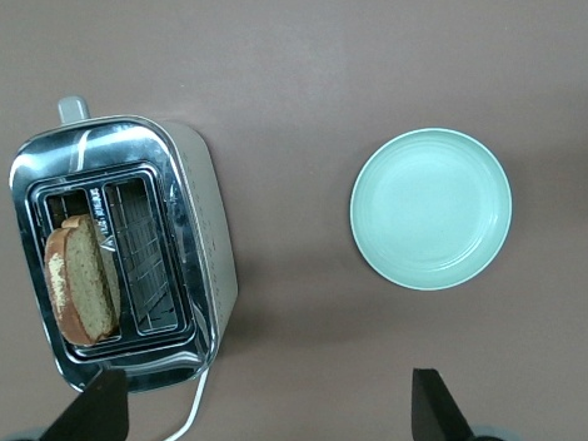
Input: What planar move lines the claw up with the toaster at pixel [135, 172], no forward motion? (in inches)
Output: Just 5.2 inches to the left and 2.4 inches up.
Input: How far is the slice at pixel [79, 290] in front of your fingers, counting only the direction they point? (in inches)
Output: 8.9 inches forward.
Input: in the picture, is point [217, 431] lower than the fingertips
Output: Yes.
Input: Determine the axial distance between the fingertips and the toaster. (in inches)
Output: 10.1 inches.
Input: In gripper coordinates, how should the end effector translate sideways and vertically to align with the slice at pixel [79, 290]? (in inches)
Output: The sideways and vertical offset from the gripper's axis to the slice at pixel [79, 290] is 6.7 inches to the left and 1.3 inches down.
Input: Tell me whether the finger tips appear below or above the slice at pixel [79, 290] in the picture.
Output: In the picture, the finger tips are below the slice at pixel [79, 290].
